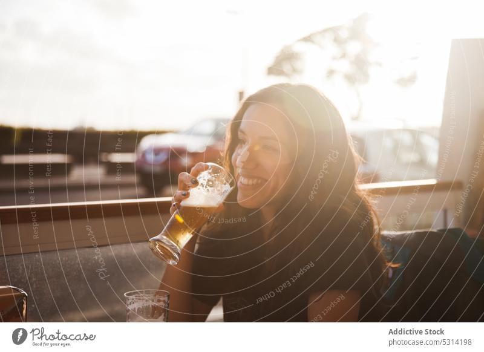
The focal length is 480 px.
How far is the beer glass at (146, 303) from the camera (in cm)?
74.0
